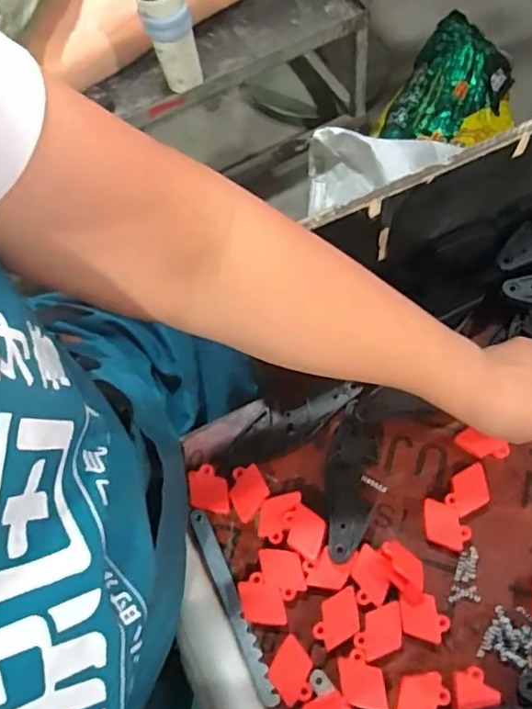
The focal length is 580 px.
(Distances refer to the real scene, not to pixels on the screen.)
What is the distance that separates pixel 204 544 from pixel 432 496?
18.4cm

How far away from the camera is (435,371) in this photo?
36.3 cm

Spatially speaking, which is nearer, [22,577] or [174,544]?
[22,577]

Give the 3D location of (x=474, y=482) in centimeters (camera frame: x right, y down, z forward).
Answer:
(16.7, 10.2, 45.3)

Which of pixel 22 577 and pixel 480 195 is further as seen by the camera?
pixel 480 195

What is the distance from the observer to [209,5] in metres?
1.209

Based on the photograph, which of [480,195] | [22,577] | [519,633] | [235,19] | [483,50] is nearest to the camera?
[22,577]

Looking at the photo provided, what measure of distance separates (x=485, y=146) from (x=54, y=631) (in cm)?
38.3

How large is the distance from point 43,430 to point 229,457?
0.265m

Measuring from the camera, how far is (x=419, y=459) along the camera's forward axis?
1.557ft

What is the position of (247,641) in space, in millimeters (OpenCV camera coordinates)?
(-12, 211, 438)

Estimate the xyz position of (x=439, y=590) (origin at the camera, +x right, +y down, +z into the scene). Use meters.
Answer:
(0.132, 0.178, 0.435)

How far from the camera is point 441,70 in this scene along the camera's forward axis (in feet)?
4.719

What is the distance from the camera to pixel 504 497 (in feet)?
1.496

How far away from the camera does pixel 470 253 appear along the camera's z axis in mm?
500

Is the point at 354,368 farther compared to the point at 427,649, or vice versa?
the point at 427,649

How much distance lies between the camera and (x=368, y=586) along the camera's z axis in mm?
433

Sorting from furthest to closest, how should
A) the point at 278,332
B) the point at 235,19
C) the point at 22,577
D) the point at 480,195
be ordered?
the point at 235,19
the point at 480,195
the point at 278,332
the point at 22,577

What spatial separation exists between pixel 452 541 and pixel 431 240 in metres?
0.245

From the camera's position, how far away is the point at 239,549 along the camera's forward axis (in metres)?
0.465

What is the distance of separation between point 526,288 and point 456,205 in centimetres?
9.4

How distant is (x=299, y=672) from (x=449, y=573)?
13.1cm

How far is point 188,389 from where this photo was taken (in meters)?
0.523
